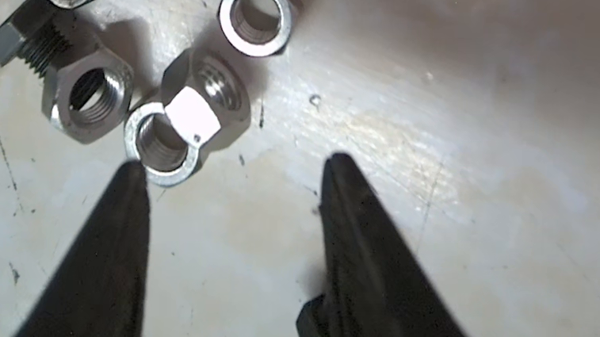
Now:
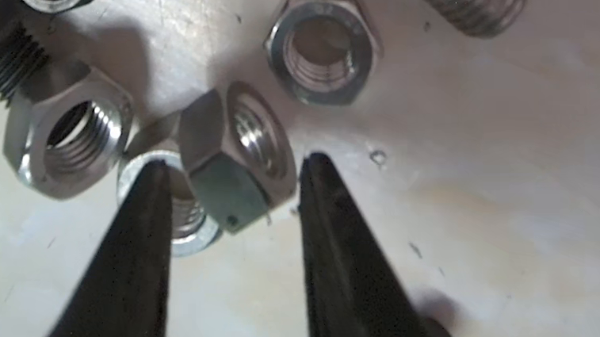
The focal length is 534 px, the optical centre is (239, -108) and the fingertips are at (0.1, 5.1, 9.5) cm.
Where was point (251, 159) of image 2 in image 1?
[215, 101]
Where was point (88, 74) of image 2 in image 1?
[98, 49]
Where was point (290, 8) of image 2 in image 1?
out of view
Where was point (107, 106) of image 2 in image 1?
[113, 73]
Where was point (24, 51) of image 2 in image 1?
[53, 40]
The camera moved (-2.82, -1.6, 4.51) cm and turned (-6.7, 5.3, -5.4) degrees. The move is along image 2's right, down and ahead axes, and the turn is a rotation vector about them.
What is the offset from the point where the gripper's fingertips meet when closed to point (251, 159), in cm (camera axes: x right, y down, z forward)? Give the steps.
In image 1: (215, 101)
Lens distortion: small
Without the rotation = (215, 101) rotated by (6.7, -5.3, 5.4) degrees = (151, 28)
Shift in y = 28 - 159 = -131 px
Pixels from centre = 28 - (-108) = 136 px
Depth = (focal length × move down - pixels from centre × move ahead) / shift = (534 × (-1.6) - 136 × 4.51) / (-131) = (-854.4 - 613.36) / (-131) = -1467.76 / (-131) = 11.2 cm
Right of the camera ≈ 0.2 cm
Down from the camera ≈ 5.2 cm
From the fingertips = (right, down, depth) - fingertips = (0.2, 5.2, 11.2) - (0.1, 5.1, 9.5) = (0.1, 0.1, 1.7) cm
If I closed now, would that point be between the fingertips? maybe
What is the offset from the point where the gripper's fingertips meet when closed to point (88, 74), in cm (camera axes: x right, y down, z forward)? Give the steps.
In image 1: (98, 49)
Lens distortion: small
Without the rotation = (98, 49) rotated by (6.7, -5.3, 5.4) degrees = (37, -29)
Shift in y = -29 - 74 = -103 px
Pixels from centre = -29 - (-108) = 79 px
Depth = (focal length × move down - pixels from centre × move ahead) / shift = (534 × (-1.6) - 79 × 4.51) / (-103) = (-854.4 - 356.29) / (-103) = -1210.69 / (-103) = 11.8 cm
Right of the camera ≈ -3.3 cm
Down from the camera ≈ 3.7 cm
From the fingertips = (right, down, depth) - fingertips = (-3.3, 3.7, 11.8) - (0.1, 5.1, 9.5) = (-3.4, -1.4, 2.3) cm
If I closed now, would that point be between the fingertips? no
